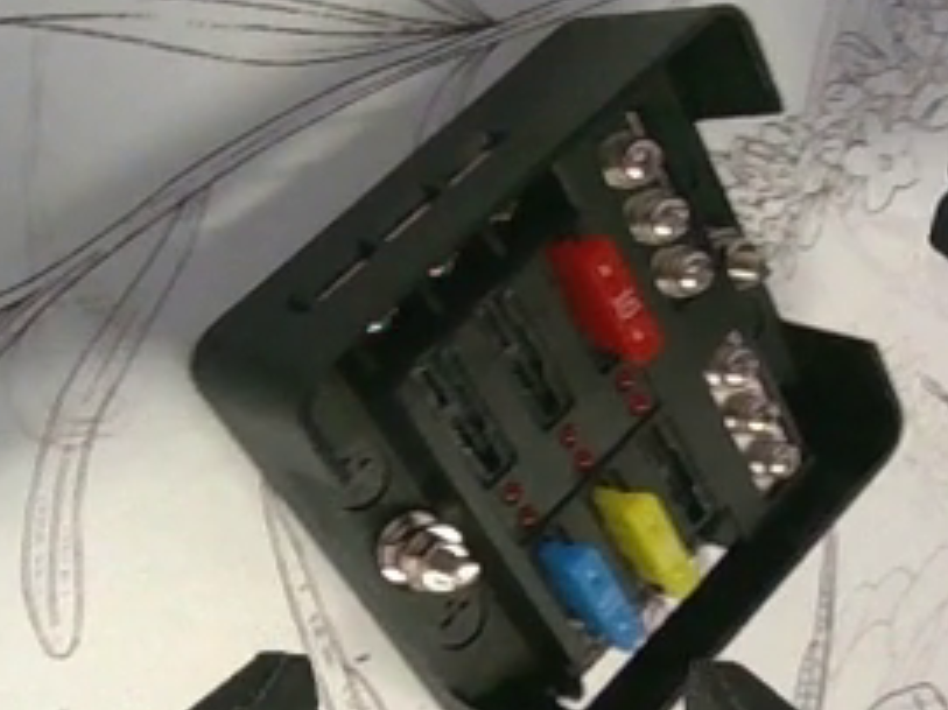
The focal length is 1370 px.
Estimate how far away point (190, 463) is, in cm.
19.3
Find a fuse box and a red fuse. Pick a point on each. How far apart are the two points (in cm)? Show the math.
Fuse box: at (522, 389), depth ≈ 19.4 cm
Red fuse: at (606, 306), depth ≈ 18.9 cm
Offset in the image plane ≈ 1.6 cm
Depth offset = 19.4 − 18.9 = 0.5 cm
Straight-line distance = √(offset in the image plane² + depth offset²) = √(1.6² + 0.5²) = 1.7 cm
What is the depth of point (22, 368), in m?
0.18
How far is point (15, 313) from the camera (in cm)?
17.4
